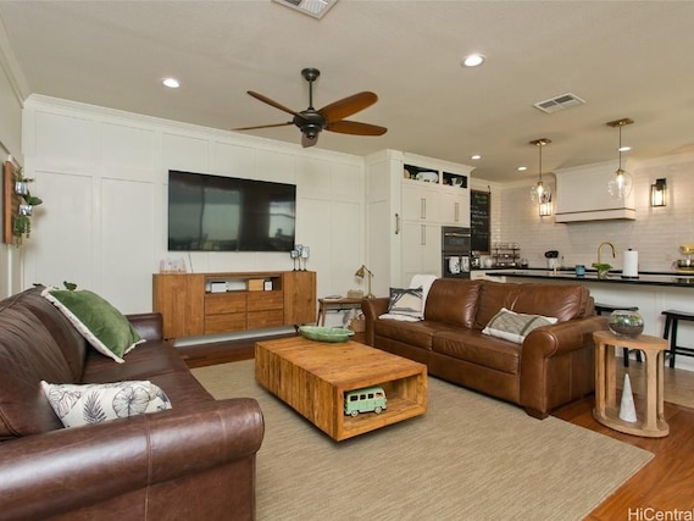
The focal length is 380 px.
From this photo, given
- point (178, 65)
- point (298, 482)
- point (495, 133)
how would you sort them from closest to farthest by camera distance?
point (298, 482)
point (178, 65)
point (495, 133)

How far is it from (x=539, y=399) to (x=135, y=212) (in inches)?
169

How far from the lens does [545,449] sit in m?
2.22

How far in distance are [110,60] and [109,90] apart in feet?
2.16

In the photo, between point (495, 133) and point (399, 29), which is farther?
point (495, 133)

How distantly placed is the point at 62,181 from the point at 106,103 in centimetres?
92

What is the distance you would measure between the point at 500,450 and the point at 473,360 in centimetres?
86

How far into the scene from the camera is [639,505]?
5.74ft

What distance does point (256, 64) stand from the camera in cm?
302

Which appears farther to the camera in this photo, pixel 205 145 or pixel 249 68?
pixel 205 145

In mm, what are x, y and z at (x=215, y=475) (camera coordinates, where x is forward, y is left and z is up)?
(1188, 418, -680)

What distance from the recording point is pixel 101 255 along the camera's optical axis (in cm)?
401

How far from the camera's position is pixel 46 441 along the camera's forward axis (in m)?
0.99

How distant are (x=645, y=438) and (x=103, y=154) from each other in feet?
17.3

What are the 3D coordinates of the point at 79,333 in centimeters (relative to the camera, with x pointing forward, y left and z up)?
(234, 168, -46)

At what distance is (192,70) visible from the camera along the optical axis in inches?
123

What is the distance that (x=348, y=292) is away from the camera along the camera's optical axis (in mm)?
5740

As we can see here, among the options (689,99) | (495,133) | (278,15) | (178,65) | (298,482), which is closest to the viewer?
(298,482)

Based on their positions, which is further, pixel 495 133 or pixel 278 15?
pixel 495 133

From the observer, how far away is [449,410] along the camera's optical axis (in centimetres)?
274

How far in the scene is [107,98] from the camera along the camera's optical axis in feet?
12.1

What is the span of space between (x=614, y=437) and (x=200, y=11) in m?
3.73

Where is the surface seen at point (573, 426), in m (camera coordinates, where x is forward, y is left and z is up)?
(2.53, -1.49, -1.09)
